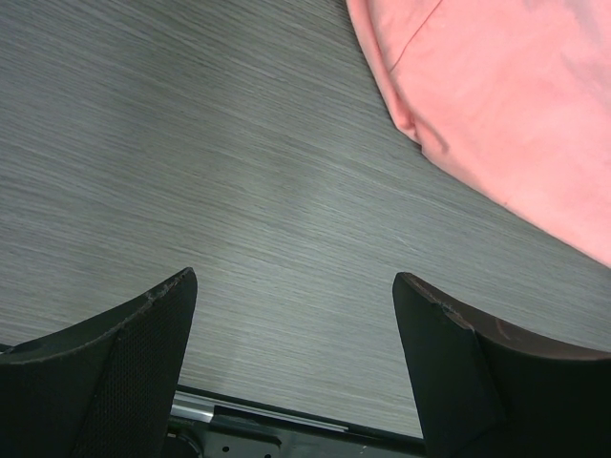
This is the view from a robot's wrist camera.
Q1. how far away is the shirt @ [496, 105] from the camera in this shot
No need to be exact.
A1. 30cm

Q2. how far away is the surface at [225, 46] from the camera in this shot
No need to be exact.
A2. 27cm

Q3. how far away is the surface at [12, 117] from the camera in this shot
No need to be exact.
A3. 26cm

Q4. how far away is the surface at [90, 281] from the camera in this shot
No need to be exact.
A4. 29cm

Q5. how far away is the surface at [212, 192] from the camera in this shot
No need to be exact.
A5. 29cm

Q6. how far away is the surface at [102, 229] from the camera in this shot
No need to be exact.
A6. 28cm

